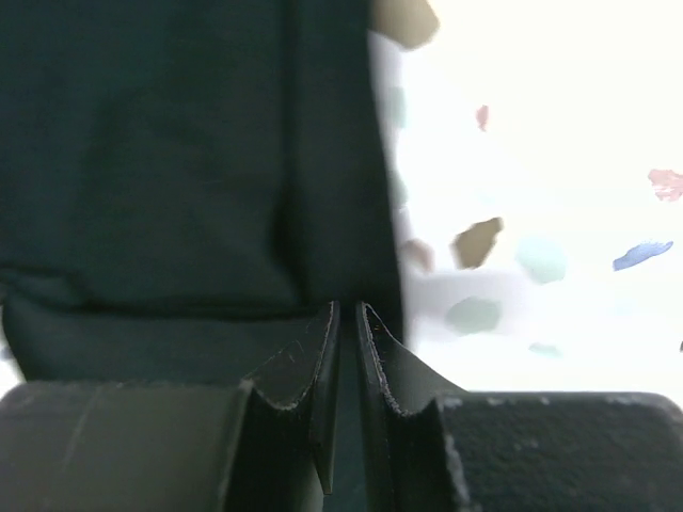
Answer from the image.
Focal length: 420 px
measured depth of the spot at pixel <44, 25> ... 150 millimetres
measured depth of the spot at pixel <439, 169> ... 128 millimetres
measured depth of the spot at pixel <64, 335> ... 220 millimetres
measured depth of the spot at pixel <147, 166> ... 162 millimetres
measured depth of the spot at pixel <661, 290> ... 120 millimetres
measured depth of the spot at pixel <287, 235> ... 153 millimetres
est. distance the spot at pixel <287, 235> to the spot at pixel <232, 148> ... 36 millimetres
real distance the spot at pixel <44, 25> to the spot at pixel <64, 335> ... 148 millimetres
